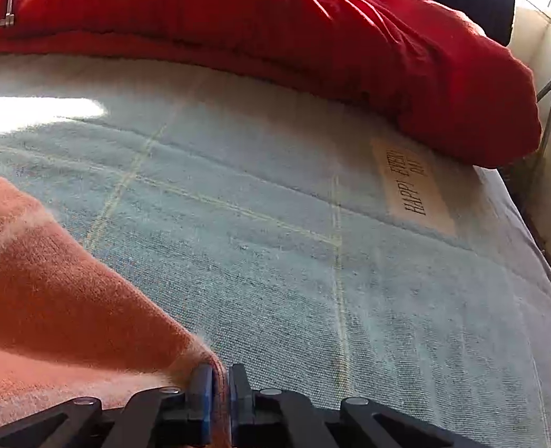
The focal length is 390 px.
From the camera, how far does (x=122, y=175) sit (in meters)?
0.259

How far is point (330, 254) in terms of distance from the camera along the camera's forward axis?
26.8 cm

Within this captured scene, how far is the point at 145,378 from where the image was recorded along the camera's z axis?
0.133 metres

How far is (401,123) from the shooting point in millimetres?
481

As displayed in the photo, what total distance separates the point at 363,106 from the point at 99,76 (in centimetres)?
32.0

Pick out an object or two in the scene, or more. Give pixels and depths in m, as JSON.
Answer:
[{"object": "bed", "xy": [314, 248], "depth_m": 0.268}]

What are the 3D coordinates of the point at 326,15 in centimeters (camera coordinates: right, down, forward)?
(6.6, -24.5, 41.4)

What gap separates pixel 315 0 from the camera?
41.7cm

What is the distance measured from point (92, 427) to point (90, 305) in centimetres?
8.1

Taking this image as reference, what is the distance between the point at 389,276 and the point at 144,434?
23.3cm

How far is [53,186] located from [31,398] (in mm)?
167

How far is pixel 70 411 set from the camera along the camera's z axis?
7.3cm

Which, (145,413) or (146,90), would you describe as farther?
(146,90)

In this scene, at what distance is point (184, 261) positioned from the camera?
22.0 centimetres

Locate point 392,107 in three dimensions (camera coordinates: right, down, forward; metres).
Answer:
(0.150, -0.150, 0.474)

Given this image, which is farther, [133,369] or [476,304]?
[476,304]

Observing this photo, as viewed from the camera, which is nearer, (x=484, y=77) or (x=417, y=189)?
(x=417, y=189)

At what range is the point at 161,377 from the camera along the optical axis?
0.137 metres
